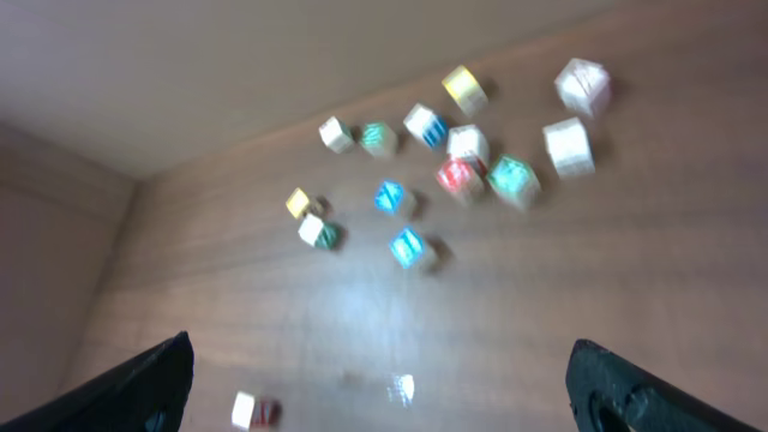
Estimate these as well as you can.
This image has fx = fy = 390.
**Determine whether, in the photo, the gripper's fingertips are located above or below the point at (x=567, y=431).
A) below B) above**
B

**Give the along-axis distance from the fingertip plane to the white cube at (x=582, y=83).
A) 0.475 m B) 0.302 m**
B

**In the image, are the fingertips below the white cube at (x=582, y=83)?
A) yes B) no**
A

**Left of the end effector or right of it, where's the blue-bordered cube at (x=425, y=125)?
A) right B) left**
A

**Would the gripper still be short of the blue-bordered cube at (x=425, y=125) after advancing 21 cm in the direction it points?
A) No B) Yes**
B

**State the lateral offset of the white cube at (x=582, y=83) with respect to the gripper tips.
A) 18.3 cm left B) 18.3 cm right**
B

